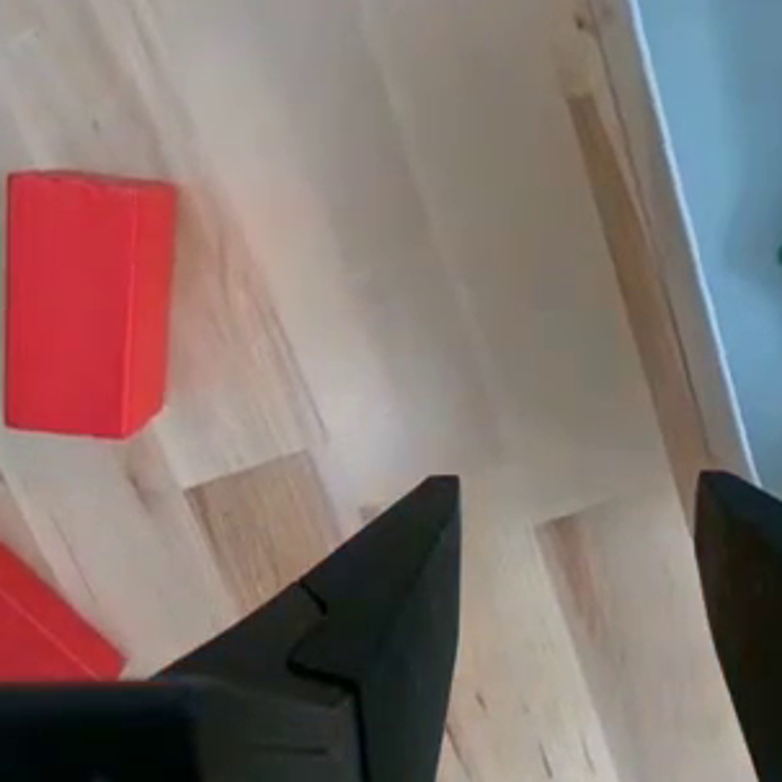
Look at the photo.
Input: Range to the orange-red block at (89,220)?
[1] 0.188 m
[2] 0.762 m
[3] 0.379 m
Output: [1] 0.188 m
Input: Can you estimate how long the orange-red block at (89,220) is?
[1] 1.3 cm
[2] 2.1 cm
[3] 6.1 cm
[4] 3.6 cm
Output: [3] 6.1 cm
